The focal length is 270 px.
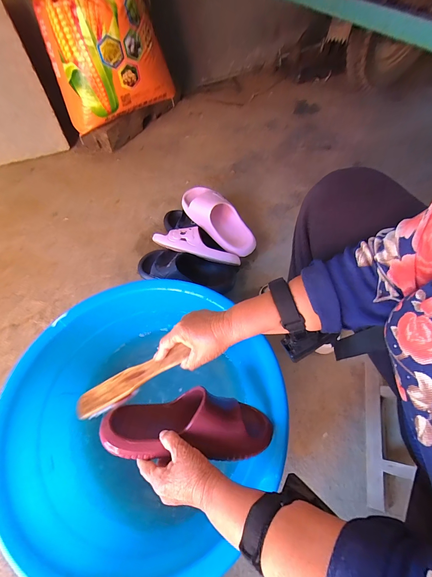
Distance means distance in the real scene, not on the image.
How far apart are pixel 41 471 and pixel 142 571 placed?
0.220 m

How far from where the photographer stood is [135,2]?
76.9 centimetres

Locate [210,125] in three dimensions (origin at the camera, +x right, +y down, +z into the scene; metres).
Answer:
(-0.021, -0.660, 1.084)

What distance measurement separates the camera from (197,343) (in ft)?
1.142

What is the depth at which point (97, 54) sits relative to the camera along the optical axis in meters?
0.797

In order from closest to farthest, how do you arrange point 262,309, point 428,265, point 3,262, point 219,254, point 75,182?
point 428,265
point 262,309
point 219,254
point 3,262
point 75,182

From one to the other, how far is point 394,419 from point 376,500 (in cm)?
15.3

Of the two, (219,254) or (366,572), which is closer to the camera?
(366,572)

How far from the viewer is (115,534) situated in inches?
16.22

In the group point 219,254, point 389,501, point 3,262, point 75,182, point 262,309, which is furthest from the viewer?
point 75,182

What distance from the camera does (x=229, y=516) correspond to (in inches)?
10.74

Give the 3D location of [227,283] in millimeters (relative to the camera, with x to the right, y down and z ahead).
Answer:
(30, -14, 699)

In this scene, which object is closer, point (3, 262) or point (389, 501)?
point (389, 501)

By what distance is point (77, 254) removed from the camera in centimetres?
81.3

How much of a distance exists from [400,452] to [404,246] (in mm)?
487

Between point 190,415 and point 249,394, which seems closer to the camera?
point 190,415

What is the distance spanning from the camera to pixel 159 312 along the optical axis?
581 millimetres

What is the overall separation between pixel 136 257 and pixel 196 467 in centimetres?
60.9

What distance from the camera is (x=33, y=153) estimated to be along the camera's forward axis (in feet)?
3.368

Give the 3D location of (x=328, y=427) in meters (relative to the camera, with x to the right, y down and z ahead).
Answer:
(0.233, 0.289, 0.555)

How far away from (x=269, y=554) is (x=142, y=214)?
0.842 meters

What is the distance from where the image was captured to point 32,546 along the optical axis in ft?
1.145

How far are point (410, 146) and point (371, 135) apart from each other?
22.9cm
